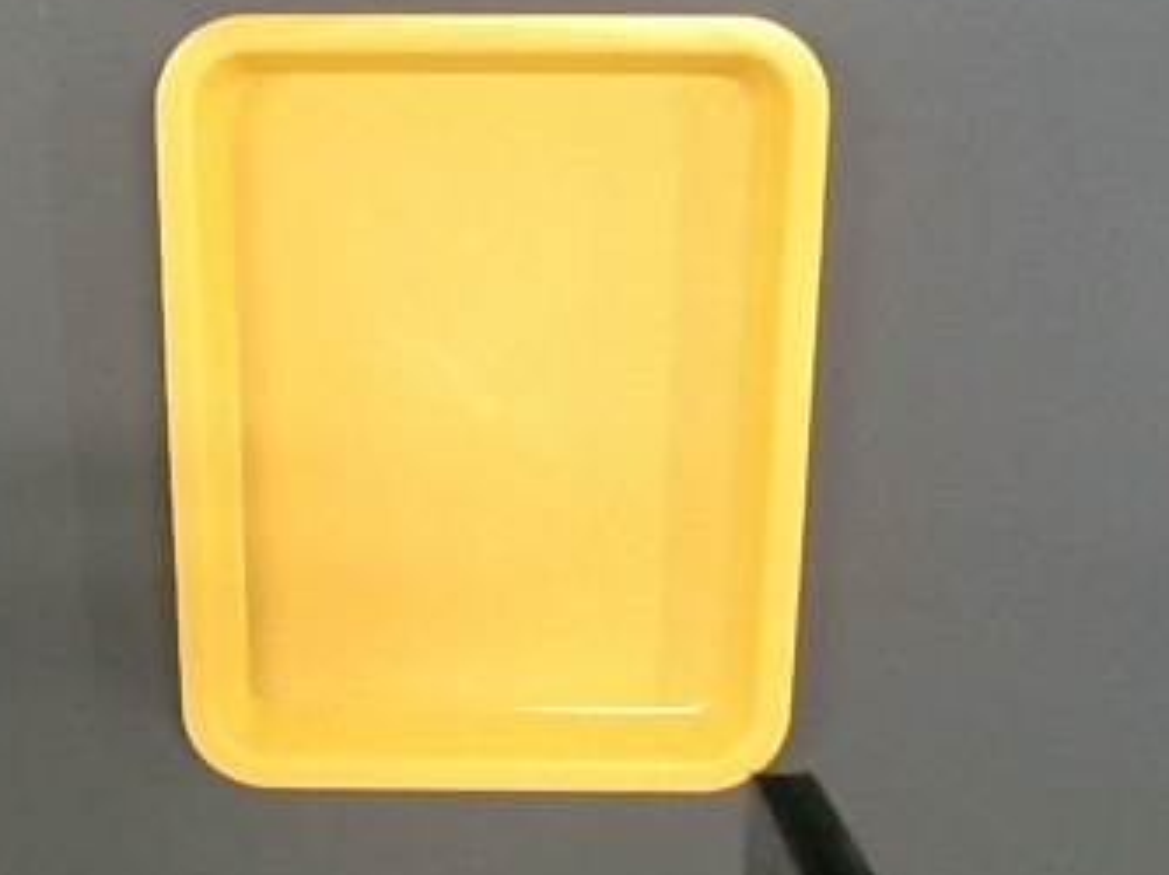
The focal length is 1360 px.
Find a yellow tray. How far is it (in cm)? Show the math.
Pixel: (491, 260)
Edge pixels: (485, 784), (492, 18)
Span in pixels = sqrt((492 - 485)^2 + (784 - 18)^2) = 766 px
True span: about 33.1 cm
Distance = focal length * true span / span in pixels = 1360 * 33.1 / 766 = 58.8 cm
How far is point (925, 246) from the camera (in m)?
0.567
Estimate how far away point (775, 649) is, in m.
0.582
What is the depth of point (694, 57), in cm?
53.8
